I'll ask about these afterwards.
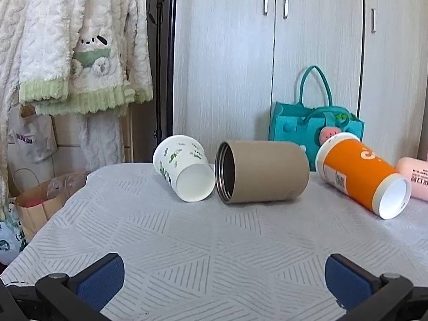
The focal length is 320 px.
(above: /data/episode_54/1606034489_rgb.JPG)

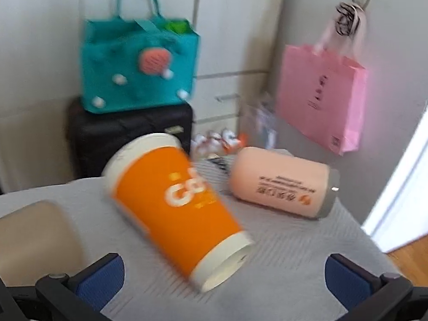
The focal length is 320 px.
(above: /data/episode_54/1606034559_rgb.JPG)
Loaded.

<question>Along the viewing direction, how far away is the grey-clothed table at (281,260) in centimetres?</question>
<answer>approximately 30.4cm</answer>
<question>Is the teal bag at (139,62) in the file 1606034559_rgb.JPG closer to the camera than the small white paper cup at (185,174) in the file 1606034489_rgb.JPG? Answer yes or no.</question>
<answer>no</answer>
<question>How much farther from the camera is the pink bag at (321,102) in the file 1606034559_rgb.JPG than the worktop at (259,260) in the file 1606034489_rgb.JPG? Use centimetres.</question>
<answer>60.2cm</answer>
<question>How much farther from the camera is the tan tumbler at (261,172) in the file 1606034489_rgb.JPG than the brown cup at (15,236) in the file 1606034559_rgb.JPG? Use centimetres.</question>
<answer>16.7cm</answer>
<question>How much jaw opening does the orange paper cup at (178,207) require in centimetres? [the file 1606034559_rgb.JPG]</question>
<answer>approximately 7.0cm</answer>
